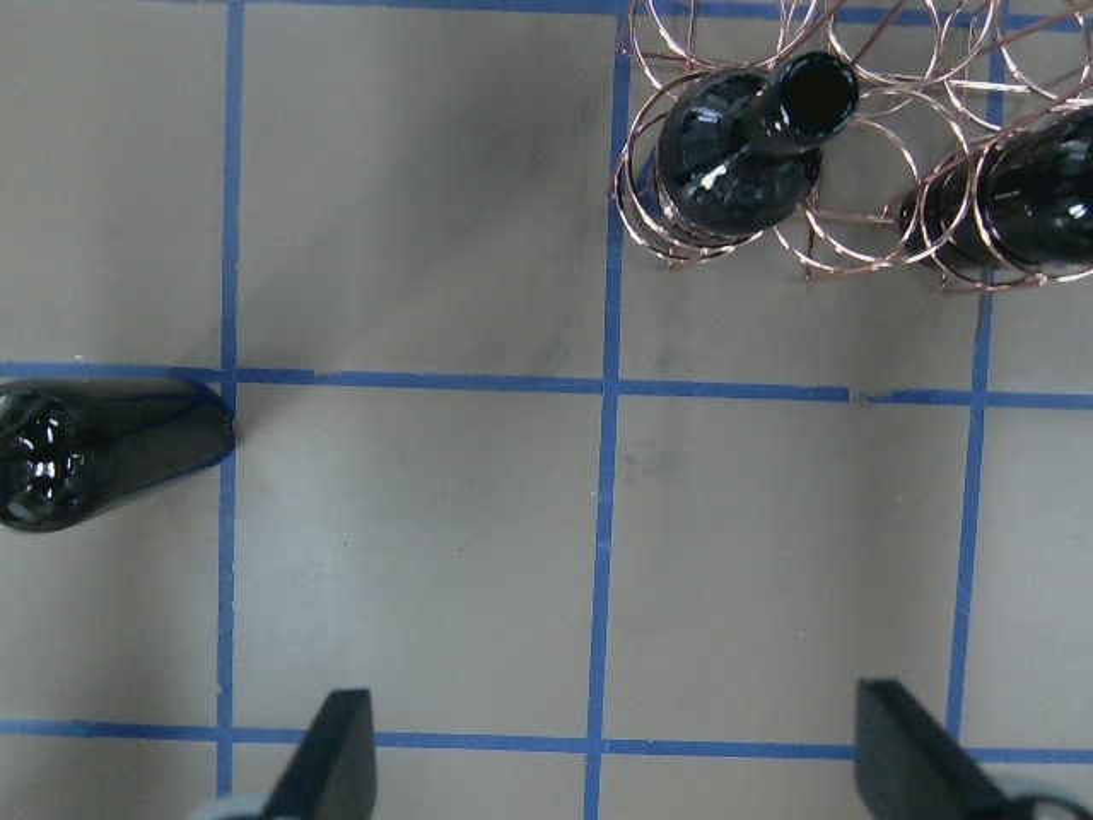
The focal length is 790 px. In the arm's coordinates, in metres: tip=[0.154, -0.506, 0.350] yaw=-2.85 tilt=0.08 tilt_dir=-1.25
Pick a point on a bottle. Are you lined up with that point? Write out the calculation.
Bottle: at (742, 137)
Going straight down, the gripper lands at: (572, 491)
Gap right in the image ≈ 0.064 m
Gap up in the image ≈ 0.161 m
Image right, in the arm's axes = (cos(yaw), sin(yaw)) = (cos(-2.85), sin(-2.85)) = (-0.958, -0.287)
Image up, in the arm's axes = (-sin(yaw), cos(yaw)) = (0.287, -0.958)
Move = gap right * image right + gap up * image up = 0.064 * (-0.958, -0.287) + 0.161 * (0.287, -0.958) = (-0.015, -0.173) m
New position = tip + move = (0.154, -0.506) + (-0.015, -0.173) = (0.139, -0.679) m
Distance to move = sqrt((-0.015)^2 + (-0.173)^2) = 0.174 m
Lined up (within 0.02 m)? 0.174 >= 0.02, so no
